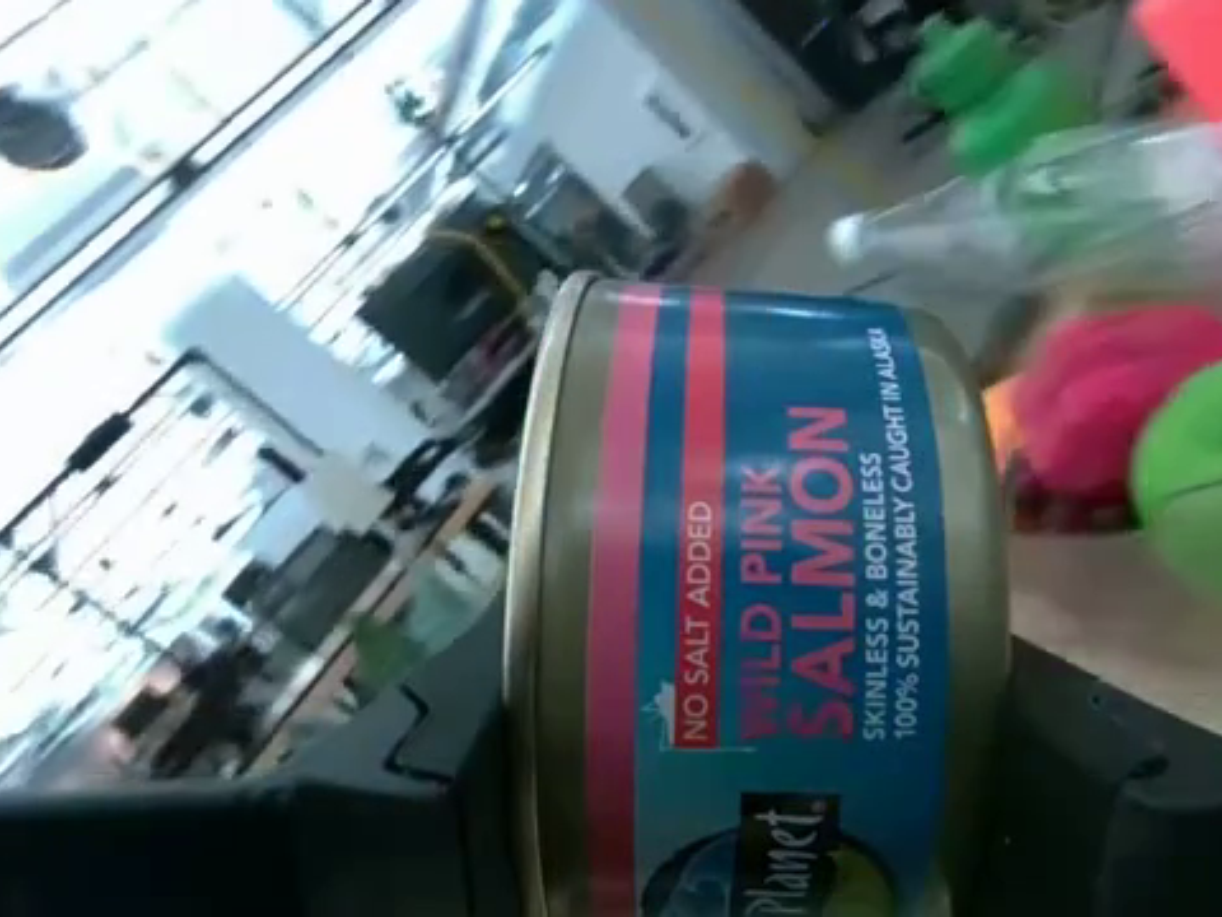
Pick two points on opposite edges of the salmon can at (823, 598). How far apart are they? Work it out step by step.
Physical size ~ 4.4 cm
Opposite edges: (507, 598), (1001, 598)
Size in the image = 1001 - 507 = 494 px
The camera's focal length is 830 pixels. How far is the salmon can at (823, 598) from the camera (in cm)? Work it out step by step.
Distance from the camera = focal length * physical size / size in the image = 830 * 4.4 / 494 = 7.4 cm
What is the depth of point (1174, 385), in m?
0.289
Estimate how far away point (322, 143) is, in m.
3.893
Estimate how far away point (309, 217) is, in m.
3.876
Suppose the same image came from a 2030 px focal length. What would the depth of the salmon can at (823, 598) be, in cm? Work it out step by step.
Distance from the camera = focal length * physical size / size in the image = 2030 * 4.4 / 494 = 18.1 cm
